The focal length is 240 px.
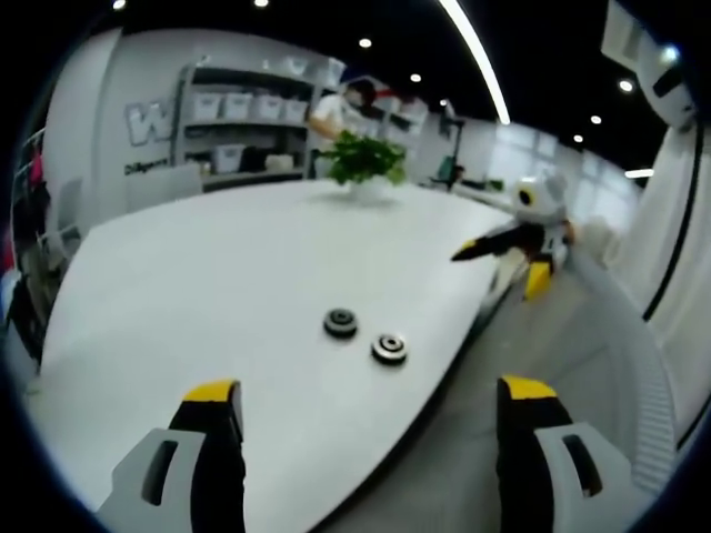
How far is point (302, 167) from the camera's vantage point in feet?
8.034

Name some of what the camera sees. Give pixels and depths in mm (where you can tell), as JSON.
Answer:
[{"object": "dark rubber ring", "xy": [377, 351]}, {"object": "table", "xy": [201, 279], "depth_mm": 343}, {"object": "inner wheel", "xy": [341, 322], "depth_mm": 283}]

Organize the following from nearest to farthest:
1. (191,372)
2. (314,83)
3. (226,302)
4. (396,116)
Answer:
1. (191,372)
2. (226,302)
3. (314,83)
4. (396,116)

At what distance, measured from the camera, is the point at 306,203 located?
863 mm

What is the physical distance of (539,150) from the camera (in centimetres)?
334.3

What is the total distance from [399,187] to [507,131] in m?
4.178

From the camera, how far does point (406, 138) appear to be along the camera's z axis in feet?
12.100

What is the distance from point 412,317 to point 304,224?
1.415 feet

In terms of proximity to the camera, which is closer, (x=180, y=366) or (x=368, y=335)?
(x=180, y=366)

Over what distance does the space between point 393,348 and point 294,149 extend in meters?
3.129

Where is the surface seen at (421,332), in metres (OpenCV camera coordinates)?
(0.080, 0.083, 0.314)

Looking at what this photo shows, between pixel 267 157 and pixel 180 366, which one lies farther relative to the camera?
pixel 267 157

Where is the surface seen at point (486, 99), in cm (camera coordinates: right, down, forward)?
(259.7, -369.0, 350.6)

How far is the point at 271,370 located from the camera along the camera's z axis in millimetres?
225

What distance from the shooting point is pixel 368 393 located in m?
0.220

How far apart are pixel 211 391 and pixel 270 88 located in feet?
9.814

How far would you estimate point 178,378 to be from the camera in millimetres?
178

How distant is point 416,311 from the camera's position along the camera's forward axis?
357mm
